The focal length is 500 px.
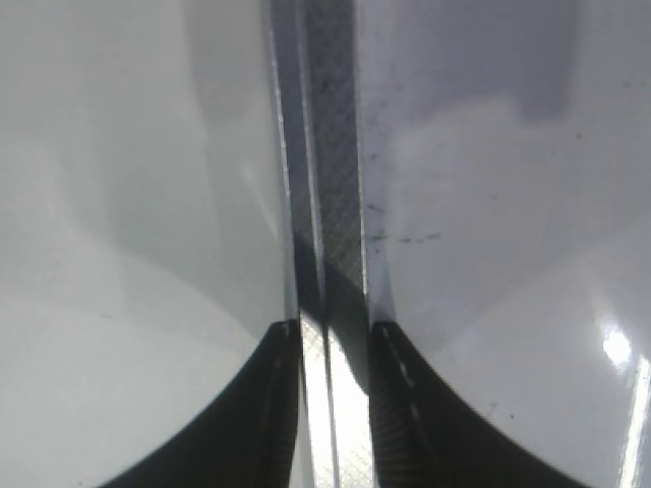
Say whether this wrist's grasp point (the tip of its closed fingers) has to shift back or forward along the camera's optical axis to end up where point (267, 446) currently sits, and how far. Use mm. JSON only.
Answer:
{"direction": "back", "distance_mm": 49}

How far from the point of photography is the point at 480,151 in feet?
0.369

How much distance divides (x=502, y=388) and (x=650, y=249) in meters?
0.051

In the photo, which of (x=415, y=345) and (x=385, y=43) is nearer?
(x=385, y=43)

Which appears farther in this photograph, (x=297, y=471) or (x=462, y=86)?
(x=297, y=471)

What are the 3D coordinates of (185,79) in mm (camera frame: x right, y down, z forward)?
(-29, -30, 103)

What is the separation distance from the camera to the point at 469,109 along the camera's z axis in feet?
0.358

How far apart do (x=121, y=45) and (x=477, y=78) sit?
0.238 feet

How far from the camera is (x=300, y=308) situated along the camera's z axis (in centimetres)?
12.1

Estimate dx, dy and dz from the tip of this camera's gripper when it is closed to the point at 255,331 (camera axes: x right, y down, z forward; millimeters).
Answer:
(-20, -6, 5)

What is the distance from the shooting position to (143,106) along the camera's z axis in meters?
0.103

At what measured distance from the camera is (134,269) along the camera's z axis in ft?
0.379

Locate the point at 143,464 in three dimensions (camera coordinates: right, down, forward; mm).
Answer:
(-24, 31, 66)

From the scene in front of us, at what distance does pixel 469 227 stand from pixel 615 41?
1.96 inches

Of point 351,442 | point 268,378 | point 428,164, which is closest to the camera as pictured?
point 268,378

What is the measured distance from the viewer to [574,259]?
124 mm

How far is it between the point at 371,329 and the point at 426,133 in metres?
0.045

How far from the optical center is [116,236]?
4.39 inches

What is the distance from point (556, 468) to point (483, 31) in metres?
0.122

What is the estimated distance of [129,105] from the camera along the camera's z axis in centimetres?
10.2

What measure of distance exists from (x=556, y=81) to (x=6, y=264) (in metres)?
0.126

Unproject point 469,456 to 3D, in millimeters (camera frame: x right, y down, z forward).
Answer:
(19, 31, 67)

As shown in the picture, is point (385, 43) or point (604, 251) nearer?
point (385, 43)

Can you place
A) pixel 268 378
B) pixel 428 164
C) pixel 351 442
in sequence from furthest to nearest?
1. pixel 351 442
2. pixel 428 164
3. pixel 268 378

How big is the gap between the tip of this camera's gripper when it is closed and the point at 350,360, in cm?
0.8

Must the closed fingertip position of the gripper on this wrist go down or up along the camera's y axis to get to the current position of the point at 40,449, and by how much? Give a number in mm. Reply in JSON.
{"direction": "down", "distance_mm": 25}

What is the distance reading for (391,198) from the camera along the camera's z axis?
0.114m
